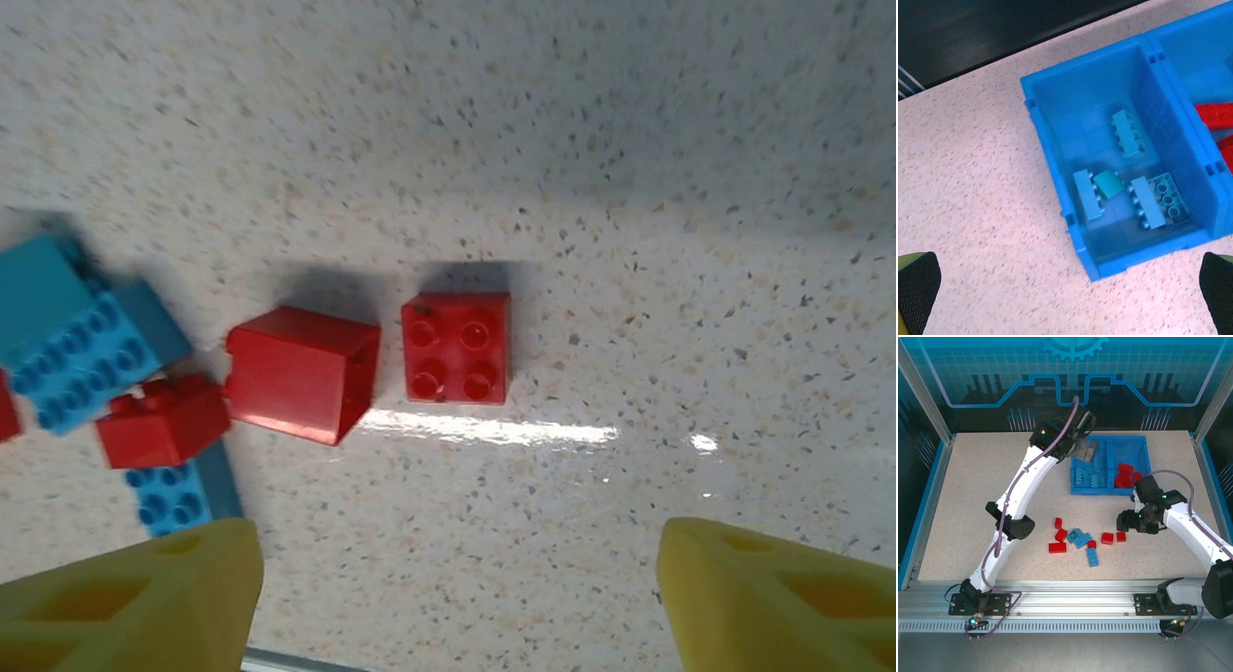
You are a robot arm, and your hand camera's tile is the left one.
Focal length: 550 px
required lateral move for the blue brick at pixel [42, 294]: Left.
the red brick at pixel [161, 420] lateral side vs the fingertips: Left.
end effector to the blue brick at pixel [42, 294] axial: 4.5 in.
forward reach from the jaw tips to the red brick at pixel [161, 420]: 3.4 in.
